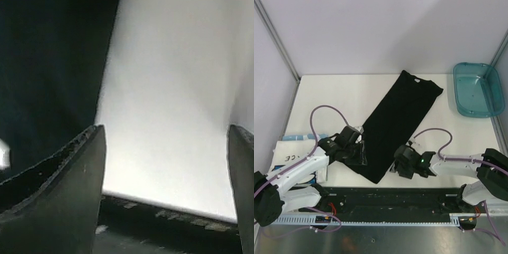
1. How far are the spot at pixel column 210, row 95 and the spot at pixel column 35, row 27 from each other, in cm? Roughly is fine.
9 centimeters
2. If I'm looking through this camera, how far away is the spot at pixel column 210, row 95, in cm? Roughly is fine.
16 centimeters
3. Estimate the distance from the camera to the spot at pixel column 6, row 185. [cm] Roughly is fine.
10 centimeters
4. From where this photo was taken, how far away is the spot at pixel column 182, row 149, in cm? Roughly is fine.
19 centimeters
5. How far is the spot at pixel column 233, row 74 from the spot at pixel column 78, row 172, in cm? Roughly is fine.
7 centimeters
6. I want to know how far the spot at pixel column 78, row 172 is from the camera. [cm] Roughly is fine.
11 centimeters
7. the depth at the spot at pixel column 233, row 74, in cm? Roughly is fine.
14 centimeters
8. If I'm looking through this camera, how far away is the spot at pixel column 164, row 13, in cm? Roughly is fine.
15 centimeters
